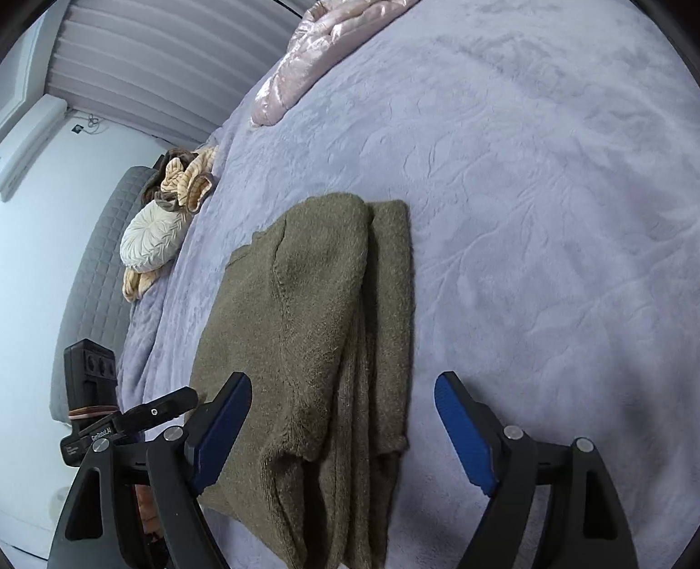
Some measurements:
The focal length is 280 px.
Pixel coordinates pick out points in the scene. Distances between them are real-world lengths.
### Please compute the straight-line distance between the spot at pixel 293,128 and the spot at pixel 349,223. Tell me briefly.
I get 0.309 meters.

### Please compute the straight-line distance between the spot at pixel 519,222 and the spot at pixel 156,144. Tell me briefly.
I get 2.560 meters.

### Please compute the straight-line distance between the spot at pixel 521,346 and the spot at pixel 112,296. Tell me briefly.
I get 1.597 meters.

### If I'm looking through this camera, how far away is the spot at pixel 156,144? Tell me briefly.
Looks like 1.682 meters.

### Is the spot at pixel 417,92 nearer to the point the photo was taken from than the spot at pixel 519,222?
No.

